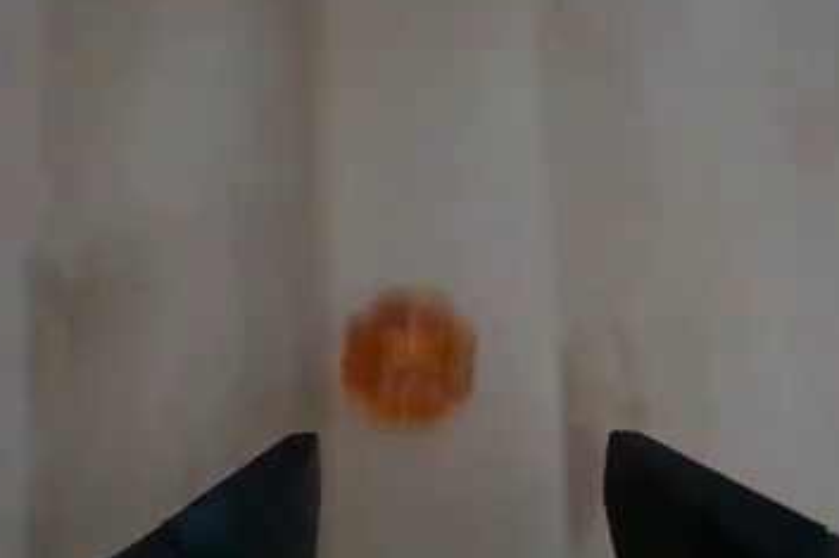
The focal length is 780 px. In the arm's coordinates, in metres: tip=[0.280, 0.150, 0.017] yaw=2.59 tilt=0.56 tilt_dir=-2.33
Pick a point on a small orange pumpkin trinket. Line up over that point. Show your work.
Small orange pumpkin trinket: pixel (407, 352)
Spot straight below the gripper: (428, 461)
Gap right in the image ≈ -0.004 m
Gap up in the image ≈ 0.018 m
Image right, in the arm's axes = (cos(yaw), sin(yaw)) = (cos(2.59), sin(2.59)) = (-0.852, 0.524)
Image up, in the arm's axes = (-sin(yaw), cos(yaw)) = (-0.524, -0.852)
Move = gap right × image right + gap up × image up = -0.004 × (-0.852, 0.524) + 0.018 × (-0.524, -0.852) = (-0.006, -0.017) m
New position = tip + move = (0.280, 0.150) + (-0.006, -0.017) = (0.274, 0.133) m
Length of the move = √((-0.006)² + (-0.017)²) = 0.018 m
Lined up to begin with (within 0.02 m)? 0.018 < 0.02, so yes
